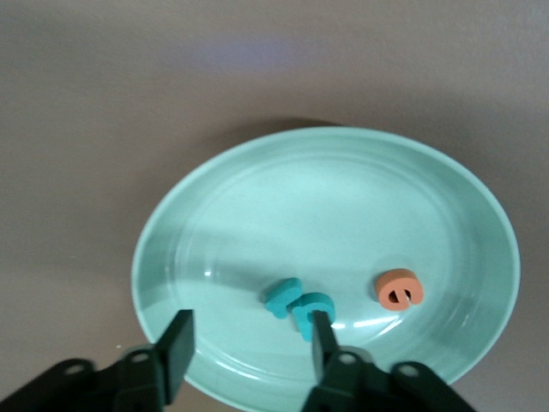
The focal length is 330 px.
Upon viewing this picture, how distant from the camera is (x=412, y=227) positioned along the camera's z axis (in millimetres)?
174

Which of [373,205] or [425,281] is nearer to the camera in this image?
[373,205]

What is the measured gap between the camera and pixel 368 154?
15.0cm

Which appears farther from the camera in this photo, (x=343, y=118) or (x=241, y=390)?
(x=241, y=390)

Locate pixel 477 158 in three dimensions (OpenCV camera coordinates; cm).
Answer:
(9.9, -2.4, 16.2)

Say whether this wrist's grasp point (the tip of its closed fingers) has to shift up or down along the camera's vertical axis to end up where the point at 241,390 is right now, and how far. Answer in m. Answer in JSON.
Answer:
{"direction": "down", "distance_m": 0.063}

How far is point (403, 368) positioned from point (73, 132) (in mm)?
179

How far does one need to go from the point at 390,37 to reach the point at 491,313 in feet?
0.497

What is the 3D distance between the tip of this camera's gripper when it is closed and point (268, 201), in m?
0.063

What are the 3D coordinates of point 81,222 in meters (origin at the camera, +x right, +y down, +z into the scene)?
(-0.113, 0.009, 0.190)

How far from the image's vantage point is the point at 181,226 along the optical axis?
16.8 cm

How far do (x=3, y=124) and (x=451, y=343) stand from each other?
27.3 cm

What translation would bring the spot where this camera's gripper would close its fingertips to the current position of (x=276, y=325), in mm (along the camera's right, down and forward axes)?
(11, 15, 46)

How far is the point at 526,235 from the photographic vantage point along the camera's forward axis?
0.181 meters

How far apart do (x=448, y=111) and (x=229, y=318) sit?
0.549ft

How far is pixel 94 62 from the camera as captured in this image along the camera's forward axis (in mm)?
149

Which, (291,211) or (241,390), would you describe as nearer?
(291,211)

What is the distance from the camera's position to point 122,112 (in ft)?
0.523

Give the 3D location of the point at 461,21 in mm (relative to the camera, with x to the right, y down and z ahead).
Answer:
(77, -77, 136)

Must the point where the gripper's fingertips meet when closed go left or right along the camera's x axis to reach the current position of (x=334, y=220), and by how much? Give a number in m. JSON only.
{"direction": "right", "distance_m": 0.041}

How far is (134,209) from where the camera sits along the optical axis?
0.603 ft

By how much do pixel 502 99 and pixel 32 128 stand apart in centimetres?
22.6

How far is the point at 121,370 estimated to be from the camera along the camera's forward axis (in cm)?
10.8

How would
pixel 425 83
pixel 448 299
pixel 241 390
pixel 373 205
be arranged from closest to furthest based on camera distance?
1. pixel 425 83
2. pixel 373 205
3. pixel 448 299
4. pixel 241 390

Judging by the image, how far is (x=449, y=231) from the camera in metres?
0.170

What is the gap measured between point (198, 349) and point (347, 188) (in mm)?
139

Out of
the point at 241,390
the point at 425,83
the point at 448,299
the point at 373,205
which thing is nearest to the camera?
the point at 425,83
